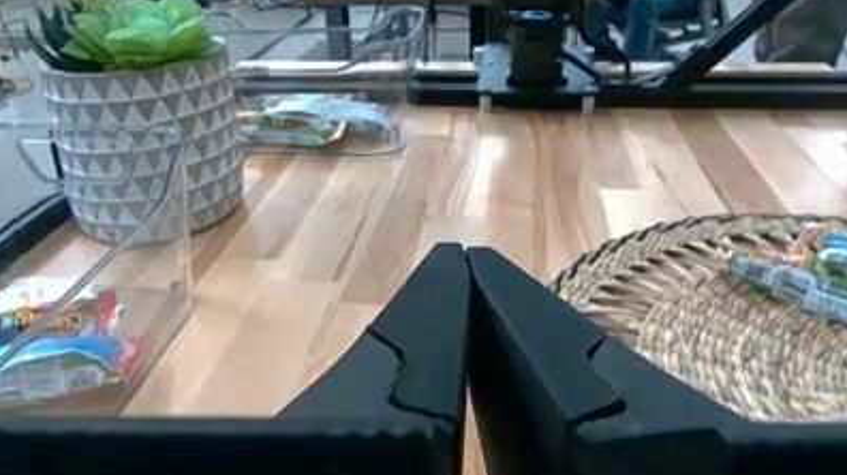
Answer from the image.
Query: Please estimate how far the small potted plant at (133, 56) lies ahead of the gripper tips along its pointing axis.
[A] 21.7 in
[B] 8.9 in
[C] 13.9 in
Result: [C] 13.9 in
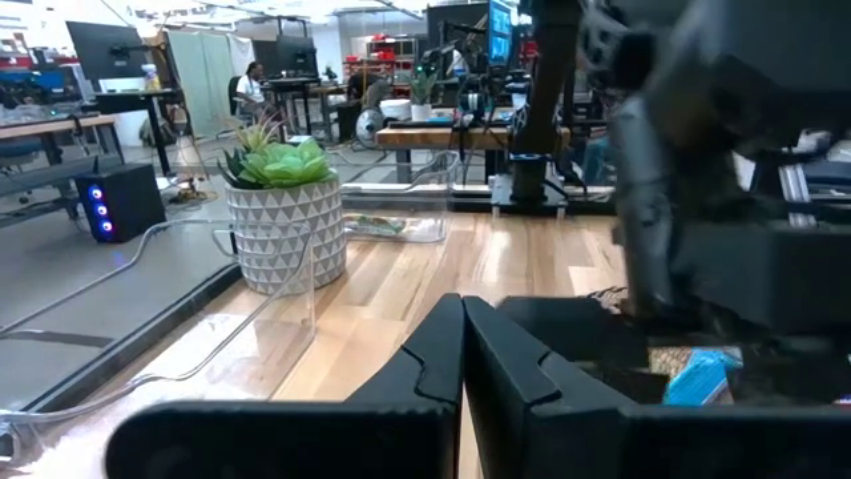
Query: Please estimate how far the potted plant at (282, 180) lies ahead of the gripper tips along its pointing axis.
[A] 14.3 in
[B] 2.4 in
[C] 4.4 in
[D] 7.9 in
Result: [A] 14.3 in
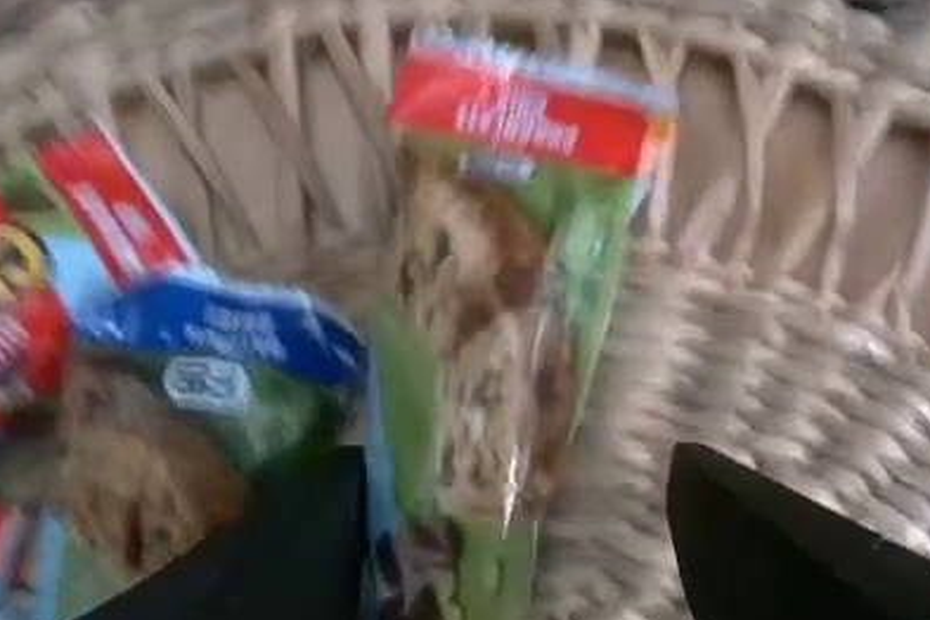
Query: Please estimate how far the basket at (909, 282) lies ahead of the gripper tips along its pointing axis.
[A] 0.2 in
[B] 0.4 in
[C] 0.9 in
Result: [C] 0.9 in
